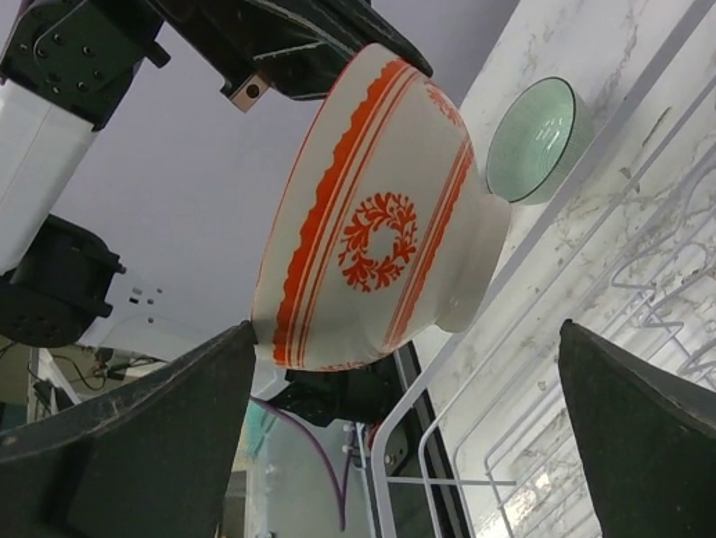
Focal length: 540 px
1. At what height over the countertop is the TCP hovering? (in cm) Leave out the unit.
24.1
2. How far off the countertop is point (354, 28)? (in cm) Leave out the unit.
26.9
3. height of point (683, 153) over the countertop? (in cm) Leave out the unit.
0.0
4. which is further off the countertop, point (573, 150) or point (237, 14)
point (237, 14)
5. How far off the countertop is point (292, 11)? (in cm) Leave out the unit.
29.0
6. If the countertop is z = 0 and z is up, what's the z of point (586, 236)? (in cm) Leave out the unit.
0.0
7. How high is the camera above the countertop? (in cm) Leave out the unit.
30.8
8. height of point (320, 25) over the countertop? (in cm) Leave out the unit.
28.0
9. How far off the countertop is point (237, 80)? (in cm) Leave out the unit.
29.6
